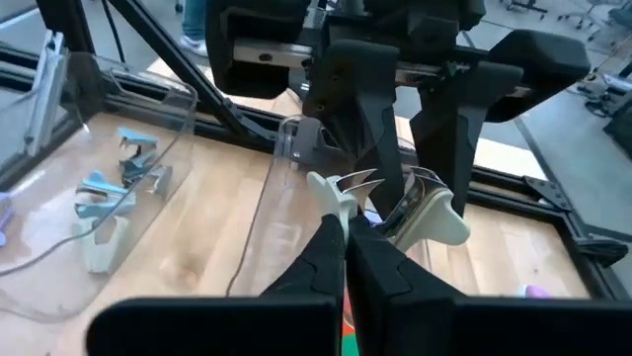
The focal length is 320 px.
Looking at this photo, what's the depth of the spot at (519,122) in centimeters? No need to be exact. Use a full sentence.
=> The distance from the camera to the spot at (519,122) is 254 cm.
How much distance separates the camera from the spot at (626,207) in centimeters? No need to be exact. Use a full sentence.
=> The estimated depth of the spot at (626,207) from the camera is 202 cm.
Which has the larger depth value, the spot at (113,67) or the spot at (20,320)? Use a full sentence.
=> Between the spot at (20,320) and the spot at (113,67), the one that lies farther from the camera is the spot at (113,67).
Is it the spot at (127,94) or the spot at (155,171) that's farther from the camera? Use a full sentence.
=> Of the pair the spot at (127,94) and the spot at (155,171), the one farther out is the spot at (127,94).
